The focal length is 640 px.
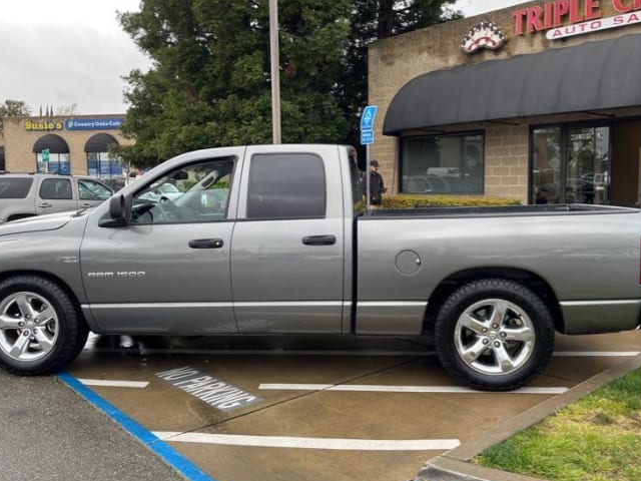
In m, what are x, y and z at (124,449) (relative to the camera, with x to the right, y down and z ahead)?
(-1.23, 1.31, 4.04)

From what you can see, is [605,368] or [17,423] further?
[605,368]

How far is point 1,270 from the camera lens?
5.36m

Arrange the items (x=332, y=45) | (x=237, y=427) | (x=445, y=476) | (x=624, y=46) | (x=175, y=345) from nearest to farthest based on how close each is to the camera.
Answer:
(x=445, y=476)
(x=237, y=427)
(x=175, y=345)
(x=624, y=46)
(x=332, y=45)

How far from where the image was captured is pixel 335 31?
16.7 meters

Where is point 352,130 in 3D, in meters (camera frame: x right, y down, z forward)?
(1.01, -3.52, 20.41)

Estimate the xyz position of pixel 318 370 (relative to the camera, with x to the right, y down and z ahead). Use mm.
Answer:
(-14, 1138, 5634)

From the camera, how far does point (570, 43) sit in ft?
41.9

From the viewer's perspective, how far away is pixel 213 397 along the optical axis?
195 inches

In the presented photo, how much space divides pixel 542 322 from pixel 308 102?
542 inches

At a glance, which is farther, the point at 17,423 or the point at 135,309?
the point at 135,309

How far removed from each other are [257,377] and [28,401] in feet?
5.86

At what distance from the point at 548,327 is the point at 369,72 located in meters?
14.0

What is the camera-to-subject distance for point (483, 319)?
196 inches

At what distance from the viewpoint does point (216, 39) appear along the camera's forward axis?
18063mm

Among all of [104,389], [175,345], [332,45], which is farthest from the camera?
[332,45]

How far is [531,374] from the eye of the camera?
16.0ft

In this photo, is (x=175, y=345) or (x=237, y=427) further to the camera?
(x=175, y=345)

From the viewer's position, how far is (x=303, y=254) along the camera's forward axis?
4.99 m

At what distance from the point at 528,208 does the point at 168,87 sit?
53.8ft

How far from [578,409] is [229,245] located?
9.18ft

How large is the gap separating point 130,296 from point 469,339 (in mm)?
2760

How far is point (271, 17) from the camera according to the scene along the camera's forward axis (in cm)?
1306
